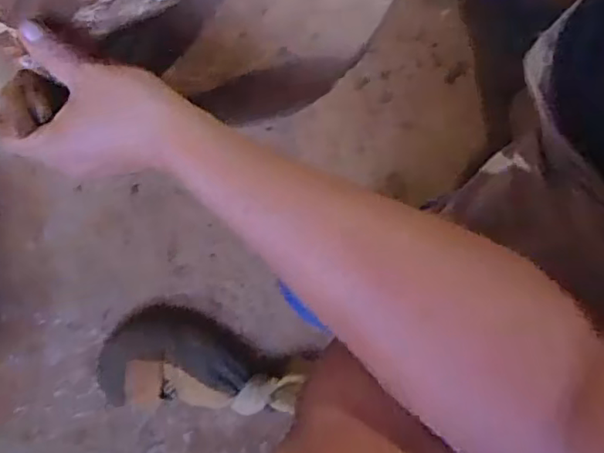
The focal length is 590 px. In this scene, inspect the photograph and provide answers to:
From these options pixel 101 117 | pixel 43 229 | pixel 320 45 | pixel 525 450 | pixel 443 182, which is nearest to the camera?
pixel 525 450

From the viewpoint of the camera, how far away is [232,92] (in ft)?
1.458

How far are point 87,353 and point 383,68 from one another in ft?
1.637

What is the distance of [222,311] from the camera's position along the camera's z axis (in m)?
0.707

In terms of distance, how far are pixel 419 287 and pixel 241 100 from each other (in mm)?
214

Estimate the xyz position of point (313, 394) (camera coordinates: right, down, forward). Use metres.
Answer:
(0.003, 0.090, 0.351)

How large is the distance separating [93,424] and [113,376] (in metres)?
0.086

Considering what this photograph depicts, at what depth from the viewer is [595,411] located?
25.9cm

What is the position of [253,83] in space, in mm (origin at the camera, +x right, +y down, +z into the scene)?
(-38, -110, 448)

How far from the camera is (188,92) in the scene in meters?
0.436

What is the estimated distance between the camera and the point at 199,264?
706 mm

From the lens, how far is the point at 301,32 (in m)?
0.453

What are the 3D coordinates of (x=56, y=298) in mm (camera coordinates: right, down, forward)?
(-285, 83, 672)

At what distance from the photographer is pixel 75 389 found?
675mm

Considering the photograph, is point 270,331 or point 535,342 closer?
point 535,342

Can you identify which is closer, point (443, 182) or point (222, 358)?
point (222, 358)

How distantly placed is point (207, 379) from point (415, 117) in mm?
402

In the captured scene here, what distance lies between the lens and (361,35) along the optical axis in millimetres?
464

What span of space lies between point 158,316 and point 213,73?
349 mm

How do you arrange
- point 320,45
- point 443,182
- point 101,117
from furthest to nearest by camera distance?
point 443,182
point 320,45
point 101,117

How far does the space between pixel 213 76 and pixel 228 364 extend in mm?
354

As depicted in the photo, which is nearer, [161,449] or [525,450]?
[525,450]

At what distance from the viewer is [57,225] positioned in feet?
2.190
